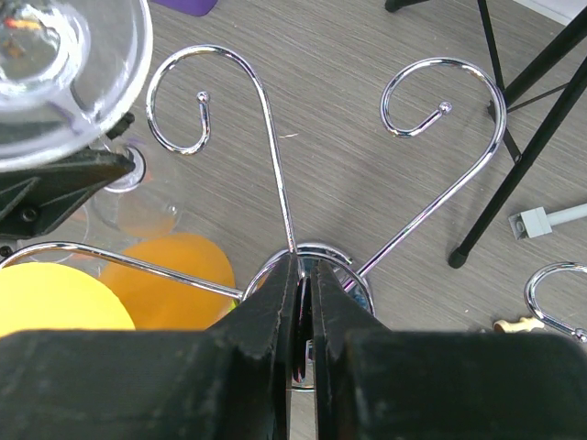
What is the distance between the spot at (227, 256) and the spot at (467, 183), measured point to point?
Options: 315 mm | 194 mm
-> 315 mm
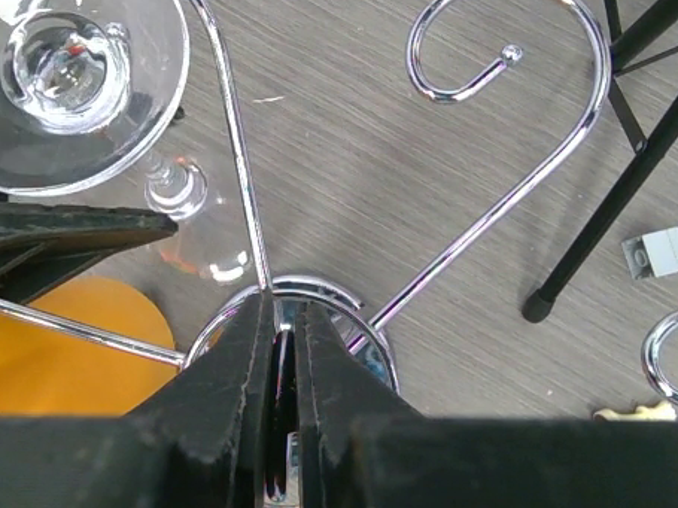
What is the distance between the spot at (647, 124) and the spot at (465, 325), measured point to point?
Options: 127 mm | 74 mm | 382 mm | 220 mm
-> 220 mm
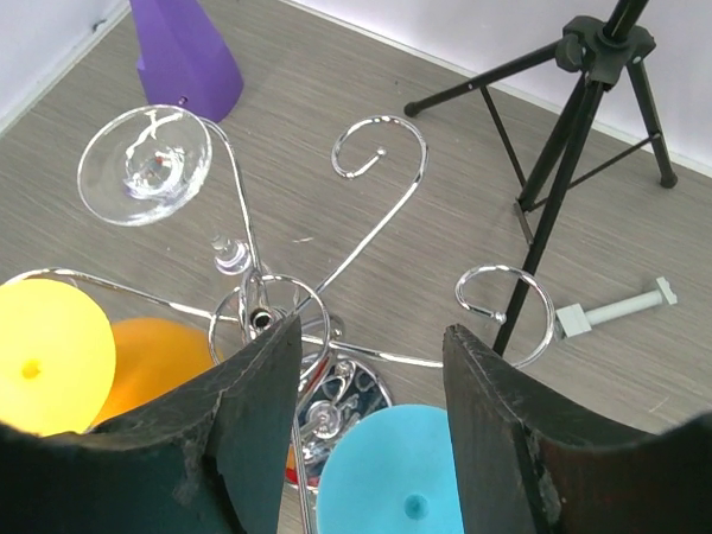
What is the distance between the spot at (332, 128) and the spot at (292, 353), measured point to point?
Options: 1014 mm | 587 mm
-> 587 mm
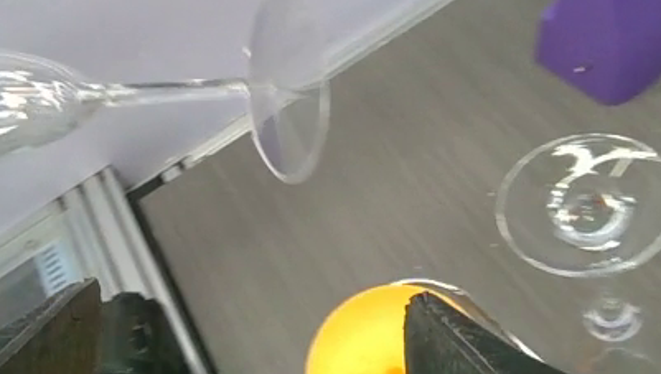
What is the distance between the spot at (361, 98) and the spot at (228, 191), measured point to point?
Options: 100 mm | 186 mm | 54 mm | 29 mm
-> 186 mm
